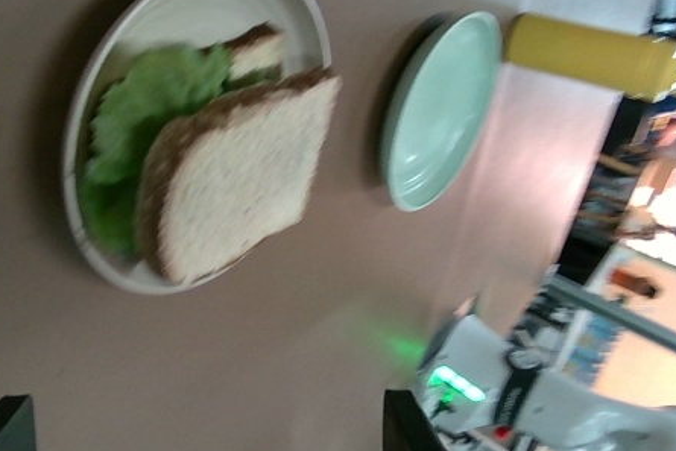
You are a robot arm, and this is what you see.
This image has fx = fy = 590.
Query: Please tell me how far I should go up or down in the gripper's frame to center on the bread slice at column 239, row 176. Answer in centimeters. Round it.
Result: It's 5cm up in the gripper's frame.
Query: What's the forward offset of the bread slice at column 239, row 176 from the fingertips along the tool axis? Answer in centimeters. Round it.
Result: About 15cm along the axis.
